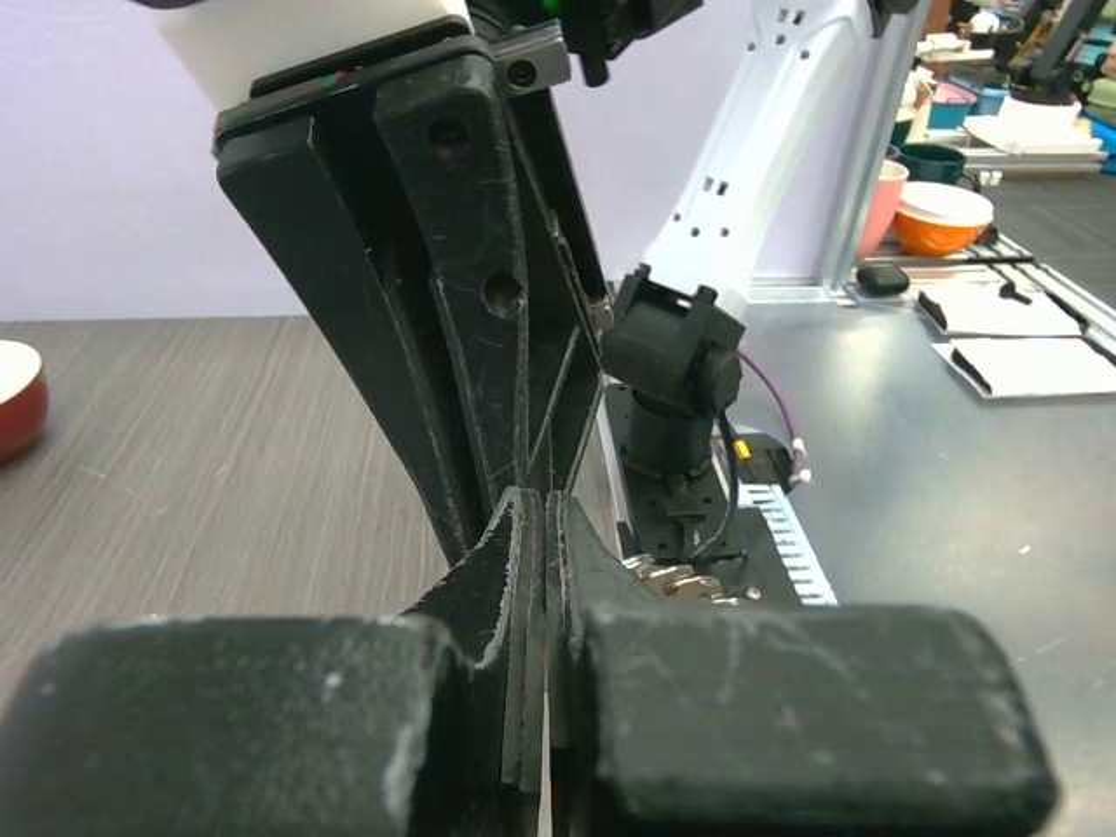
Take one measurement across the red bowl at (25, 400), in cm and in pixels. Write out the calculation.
Physical size: about 8.3 cm
Edge pixels: (24, 346), (24, 452)
Size in pixels = 452 - 346 = 106 px
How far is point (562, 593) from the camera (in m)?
0.089
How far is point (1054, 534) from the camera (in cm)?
47.0
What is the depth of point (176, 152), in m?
0.630
